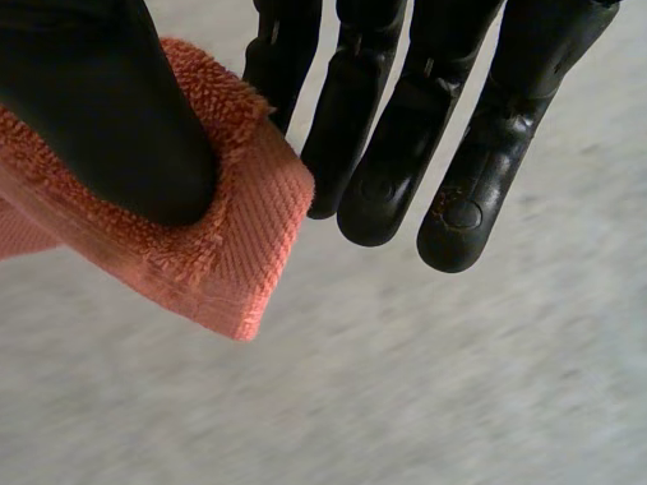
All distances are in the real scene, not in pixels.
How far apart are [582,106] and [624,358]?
355 millimetres

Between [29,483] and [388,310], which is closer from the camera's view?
[29,483]

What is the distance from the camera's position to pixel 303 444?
570 mm

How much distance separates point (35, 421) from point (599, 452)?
72.9cm

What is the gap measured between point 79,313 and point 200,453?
0.647 ft

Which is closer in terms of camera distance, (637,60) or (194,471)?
(194,471)

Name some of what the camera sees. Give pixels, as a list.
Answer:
- towel (226, 249)

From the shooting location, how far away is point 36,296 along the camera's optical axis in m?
0.474

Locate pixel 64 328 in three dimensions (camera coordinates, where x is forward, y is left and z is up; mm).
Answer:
(483, 257, -86)

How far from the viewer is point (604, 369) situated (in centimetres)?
71.3

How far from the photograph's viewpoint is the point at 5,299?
0.464 metres

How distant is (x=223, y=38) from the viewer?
541mm

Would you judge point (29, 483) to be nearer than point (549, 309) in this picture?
Yes

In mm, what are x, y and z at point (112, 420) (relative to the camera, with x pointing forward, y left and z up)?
(497, 216, -183)

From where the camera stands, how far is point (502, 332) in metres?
0.657

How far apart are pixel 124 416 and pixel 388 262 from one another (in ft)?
1.115

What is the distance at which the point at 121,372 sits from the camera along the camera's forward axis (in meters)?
0.501

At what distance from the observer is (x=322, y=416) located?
57.8 centimetres
